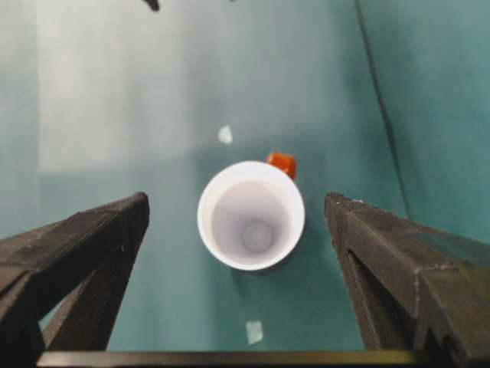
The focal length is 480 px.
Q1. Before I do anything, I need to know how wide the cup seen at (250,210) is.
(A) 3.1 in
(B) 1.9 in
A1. A

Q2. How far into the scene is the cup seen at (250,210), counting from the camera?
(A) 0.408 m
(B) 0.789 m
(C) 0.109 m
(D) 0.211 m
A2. A

